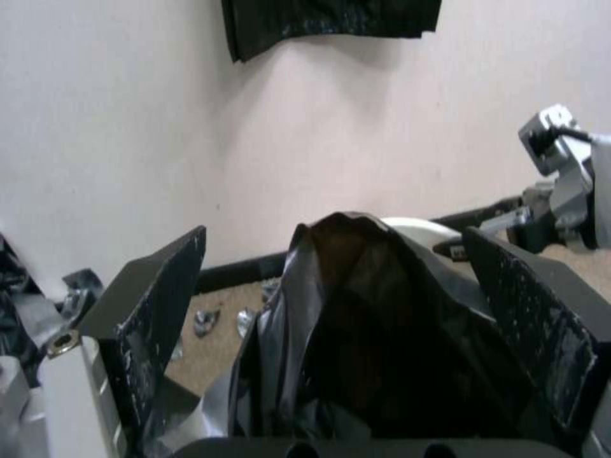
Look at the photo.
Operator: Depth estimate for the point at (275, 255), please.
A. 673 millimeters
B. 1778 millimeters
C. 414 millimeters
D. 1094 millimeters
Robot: A
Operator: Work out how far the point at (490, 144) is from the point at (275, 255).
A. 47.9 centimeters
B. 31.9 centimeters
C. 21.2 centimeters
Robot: A
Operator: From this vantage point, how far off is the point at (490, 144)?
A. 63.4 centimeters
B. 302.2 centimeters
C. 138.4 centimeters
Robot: A
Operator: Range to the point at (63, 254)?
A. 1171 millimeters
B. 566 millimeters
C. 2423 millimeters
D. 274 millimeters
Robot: B
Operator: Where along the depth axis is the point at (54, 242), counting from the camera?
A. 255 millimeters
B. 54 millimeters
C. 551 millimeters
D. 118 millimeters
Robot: C
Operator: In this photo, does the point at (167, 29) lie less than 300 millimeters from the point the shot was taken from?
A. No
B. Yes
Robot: A
